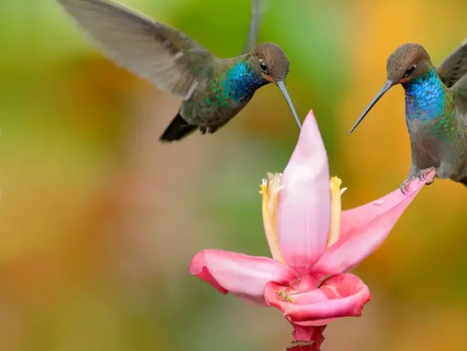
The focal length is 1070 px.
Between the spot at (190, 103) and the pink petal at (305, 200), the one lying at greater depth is the spot at (190, 103).
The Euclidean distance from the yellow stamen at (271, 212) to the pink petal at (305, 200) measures 0.04 m.
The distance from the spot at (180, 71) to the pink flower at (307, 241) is 0.18 m.
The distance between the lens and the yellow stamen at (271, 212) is 0.52 m.
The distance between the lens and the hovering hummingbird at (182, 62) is 0.63 m.
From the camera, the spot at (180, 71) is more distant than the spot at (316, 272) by 0.14 m.
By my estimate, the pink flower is 0.49 m from the camera.
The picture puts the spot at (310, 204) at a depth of 0.49 m.
